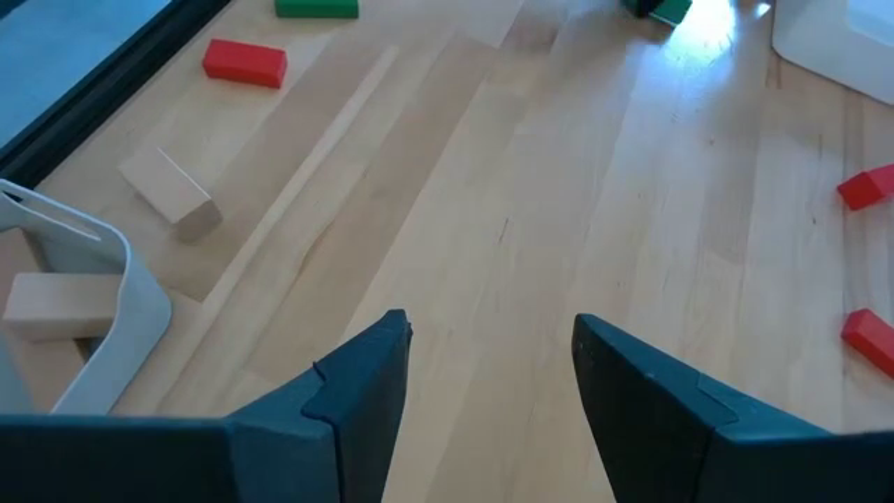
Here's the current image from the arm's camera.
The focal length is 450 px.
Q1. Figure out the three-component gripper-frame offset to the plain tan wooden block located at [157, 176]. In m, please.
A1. left by 0.210 meters; up by 0.003 meters; forward by 0.207 meters

